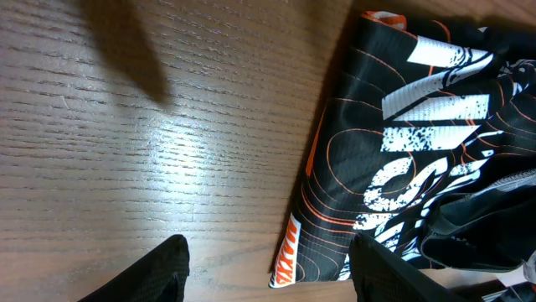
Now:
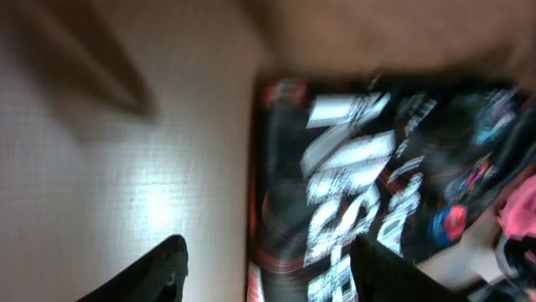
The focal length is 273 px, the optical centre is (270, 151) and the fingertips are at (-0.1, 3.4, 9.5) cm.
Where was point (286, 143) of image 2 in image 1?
[371, 80]
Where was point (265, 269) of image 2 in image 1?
[307, 222]
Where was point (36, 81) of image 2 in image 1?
out of view
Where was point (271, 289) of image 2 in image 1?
[309, 246]
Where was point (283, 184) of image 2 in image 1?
[355, 126]
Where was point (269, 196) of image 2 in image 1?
[334, 139]
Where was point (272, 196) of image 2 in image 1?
[338, 139]
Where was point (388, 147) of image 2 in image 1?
[480, 112]
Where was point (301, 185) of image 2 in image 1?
[374, 133]
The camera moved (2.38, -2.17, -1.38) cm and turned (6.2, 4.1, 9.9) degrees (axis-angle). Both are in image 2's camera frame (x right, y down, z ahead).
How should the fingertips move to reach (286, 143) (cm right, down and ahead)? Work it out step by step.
In image 1: (371, 80)
Lens distortion: small
With the camera's turn undone = (371, 80) rotated by (-6.2, -4.1, -9.9) degrees = (337, 98)
Parallax in x = 337 − 286 = 51 px
Pixels from centre = 337 − 270 = 67 px
Depth = (focal length × move right − pixels from centre × move ahead) ÷ parallax = (273 × 2.38 − 67 × (-1.38)) ÷ 51 = (649.74 − (-92.46)) ÷ 51 = 742.2 ÷ 51 = 14.6 cm
Right of the camera = (x − centre x) × depth ÷ focal length = (286 − 270) × 14.6 ÷ 273 = 0.9 cm
Down from the camera = (y − centre y) × depth ÷ focal length = (143 − 151) × 14.6 ÷ 273 = -0.4 cm
From the fingertips = (right, down, depth) − fingertips = (0.9, -0.4, 14.6) − (-0.1, 3.4, 9.5) = (1.0, -3.8, 5.1) cm
Between the fingers? no
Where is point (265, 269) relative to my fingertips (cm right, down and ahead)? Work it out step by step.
In image 1: (307, 222)
Lens distortion: small
With the camera's turn undone = (307, 222) rotated by (-6.2, -4.1, -9.9) degrees = (303, 248)
Parallax in x = 303 − 265 = 38 px
Pixels from centre = 303 − 270 = 33 px
Depth = (focal length × move right − pixels from centre × move ahead) ÷ parallax = (273 × 2.38 − 33 × (-1.38)) ÷ 38 = (649.74 − (-45.54)) ÷ 38 = 695.28 ÷ 38 = 18.3 cm
Right of the camera = (x − centre x) × depth ÷ focal length = (265 − 270) × 18.3 ÷ 273 = -0.3 cm
Down from the camera = (y − centre y) × depth ÷ focal length = (269 − 151) × 18.3 ÷ 273 = 7.9 cm
From the fingertips = (right, down, depth) − fingertips = (-0.3, 7.9, 18.3) − (-0.1, 3.4, 9.5) = (-0.2, 4.5, 8.8) cm
Between the fingers? no
